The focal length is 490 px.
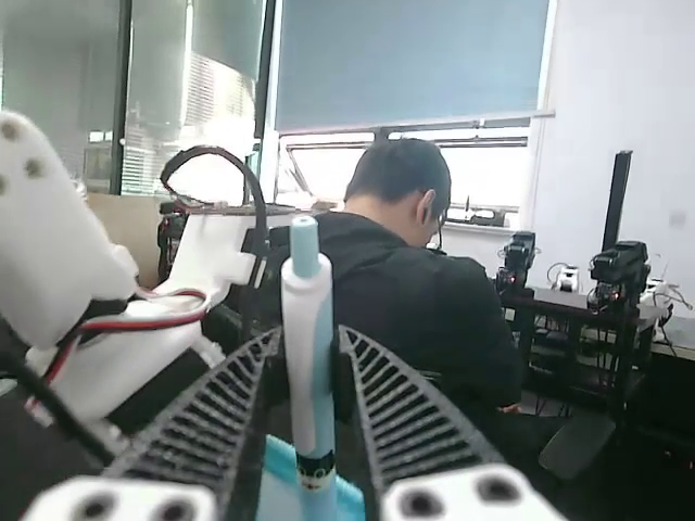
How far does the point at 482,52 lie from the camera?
2563 millimetres

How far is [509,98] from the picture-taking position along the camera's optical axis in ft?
8.179

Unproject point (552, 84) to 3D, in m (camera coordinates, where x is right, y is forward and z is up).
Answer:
(0.993, 2.339, 0.819)

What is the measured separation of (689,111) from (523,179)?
2.368 ft

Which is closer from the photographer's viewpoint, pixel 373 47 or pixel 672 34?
pixel 672 34

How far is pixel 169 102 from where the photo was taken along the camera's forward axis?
10.570ft

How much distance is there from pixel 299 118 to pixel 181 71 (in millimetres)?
819

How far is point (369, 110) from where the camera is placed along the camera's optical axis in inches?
119.25

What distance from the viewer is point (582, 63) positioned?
2.257 meters

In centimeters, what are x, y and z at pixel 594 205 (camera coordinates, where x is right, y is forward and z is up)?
(114.7, 224.6, 23.3)

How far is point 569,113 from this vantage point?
2.301 metres

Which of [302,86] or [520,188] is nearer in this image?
[520,188]

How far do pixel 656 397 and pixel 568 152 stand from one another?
141.2cm

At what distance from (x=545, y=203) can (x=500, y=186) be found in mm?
264

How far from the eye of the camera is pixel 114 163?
301.5cm

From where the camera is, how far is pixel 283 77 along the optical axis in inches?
137.58
